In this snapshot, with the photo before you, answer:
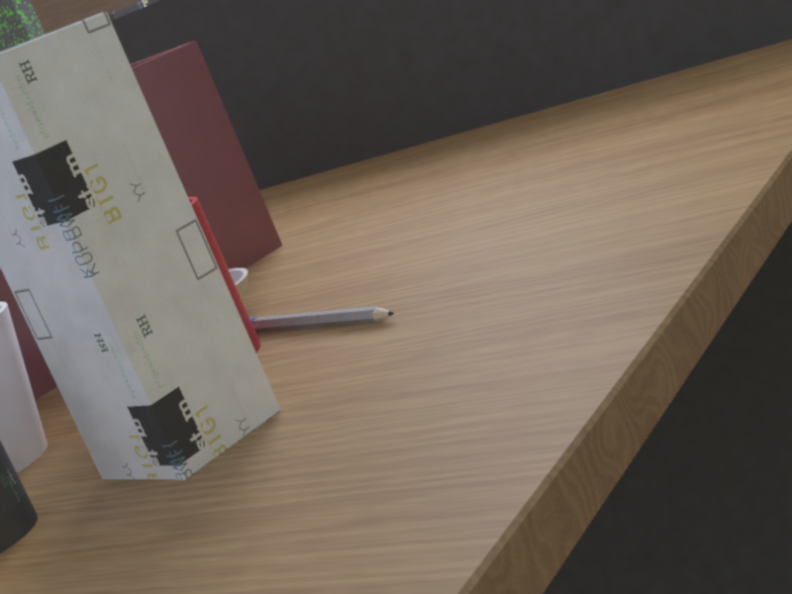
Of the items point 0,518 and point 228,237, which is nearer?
point 0,518

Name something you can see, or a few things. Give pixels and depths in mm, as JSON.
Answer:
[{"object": "pencil", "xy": [321, 319], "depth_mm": 788}]

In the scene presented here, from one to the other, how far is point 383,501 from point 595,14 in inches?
28.11

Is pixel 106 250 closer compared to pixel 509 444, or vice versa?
pixel 509 444

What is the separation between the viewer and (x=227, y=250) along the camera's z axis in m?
1.031

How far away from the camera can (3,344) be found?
747 millimetres

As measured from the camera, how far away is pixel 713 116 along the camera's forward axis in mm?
926

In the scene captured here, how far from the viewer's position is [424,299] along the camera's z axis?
0.770 m

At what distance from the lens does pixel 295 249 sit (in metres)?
1.037

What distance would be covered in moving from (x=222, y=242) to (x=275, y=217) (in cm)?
18.1

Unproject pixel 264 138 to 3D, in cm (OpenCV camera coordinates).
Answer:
(-13.0, -15.8, 136.0)

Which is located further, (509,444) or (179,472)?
(179,472)

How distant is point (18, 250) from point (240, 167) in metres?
0.424

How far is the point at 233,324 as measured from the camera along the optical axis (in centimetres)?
66.1

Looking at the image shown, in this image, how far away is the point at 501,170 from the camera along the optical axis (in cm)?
102.3

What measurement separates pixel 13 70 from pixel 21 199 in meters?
0.059

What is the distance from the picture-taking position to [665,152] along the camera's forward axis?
879 millimetres

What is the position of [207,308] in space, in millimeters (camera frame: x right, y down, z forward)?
(-90, 5, 651)
